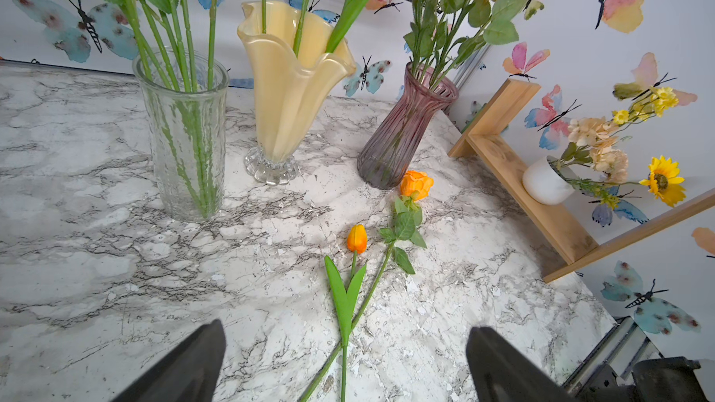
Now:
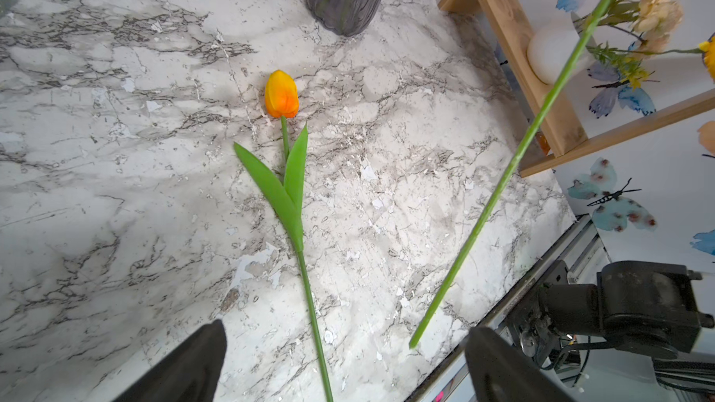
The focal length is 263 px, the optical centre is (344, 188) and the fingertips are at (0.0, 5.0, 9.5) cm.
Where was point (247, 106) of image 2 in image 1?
[330, 245]
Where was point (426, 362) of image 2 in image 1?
out of view
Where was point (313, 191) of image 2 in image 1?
[375, 302]
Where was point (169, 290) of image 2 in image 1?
[293, 374]
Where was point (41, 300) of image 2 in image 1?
[232, 375]
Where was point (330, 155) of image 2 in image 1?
[383, 274]
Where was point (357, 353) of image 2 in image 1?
out of view
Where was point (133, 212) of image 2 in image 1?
[273, 319]
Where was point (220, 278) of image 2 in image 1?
[321, 366]
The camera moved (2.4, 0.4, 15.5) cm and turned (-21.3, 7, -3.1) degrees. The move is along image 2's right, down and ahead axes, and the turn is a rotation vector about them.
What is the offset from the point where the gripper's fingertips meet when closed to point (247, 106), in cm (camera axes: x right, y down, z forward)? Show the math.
In image 1: (330, 245)
Lens distortion: small
With the camera's turn undone = (330, 245) rotated by (21.3, -7, 3.1) degrees = (297, 144)
Disparity in x = 297 - 247 = 50 px
Pixels from centre = 297 - 344 = -47 px
Depth = (focal length * move right - pixels from centre * move ahead) / disparity = (263 * 2.4 - (-47) * 15.5) / 50 = (631.2 - (-728.5)) / 50 = 1359.7 / 50 = 27.2 cm
Right of the camera ~ -10.1 cm
Down from the camera ~ -8.0 cm
Offset = (right, down, depth) - fingertips = (-10.1, -8.0, 27.2) - (0.0, 5.0, 9.5) = (-10.1, -13.0, 17.7) cm
Is that point where the fingertips would close? no
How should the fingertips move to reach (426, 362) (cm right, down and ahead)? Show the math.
In image 1: out of view, so can't triangulate
Depth ~ 28.1 cm
Right of the camera ~ 8.7 cm
Down from the camera ~ 17.4 cm
Offset = (right, down, depth) - fingertips = (8.7, 17.4, 28.1) - (0.0, 5.0, 9.5) = (8.7, 12.4, 18.6) cm
Is that point where the fingertips would close? no
